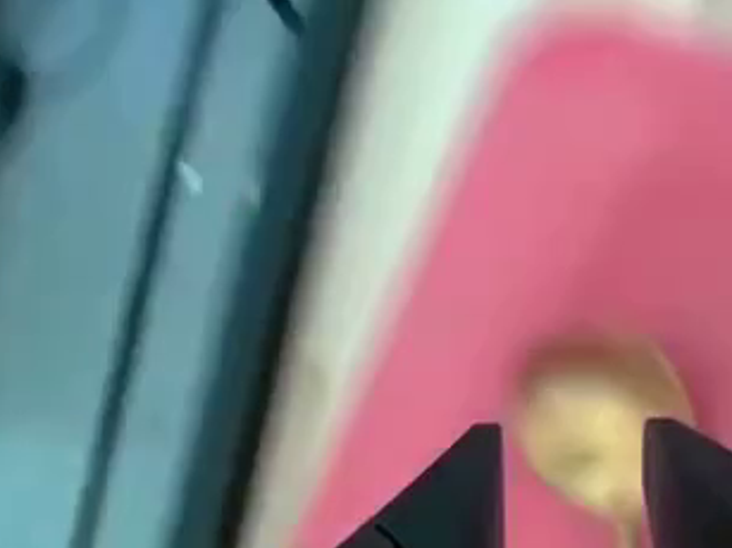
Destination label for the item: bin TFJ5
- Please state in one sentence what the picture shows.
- The picture shows a dark two-fingered gripper over a gold-coloured, spoon-like object on a pink surface, beside a blue-grey surface.
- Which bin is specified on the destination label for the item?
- The destination label specifies bin TFJ5.
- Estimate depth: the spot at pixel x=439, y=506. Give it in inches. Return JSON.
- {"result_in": 3.0}
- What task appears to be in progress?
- Possibly picking up or placing a spoon-like object.
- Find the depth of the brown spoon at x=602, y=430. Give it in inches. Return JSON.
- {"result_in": 7.5}
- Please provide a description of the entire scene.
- The blurred view shows a pink surface with rounded corners on which a gold-coloured, spoon-like object rests. To the left, beyond a pale strip, there is a blue-grey surface with a dark edge. Two dark gripper fingers are visible at the bottom of the image.
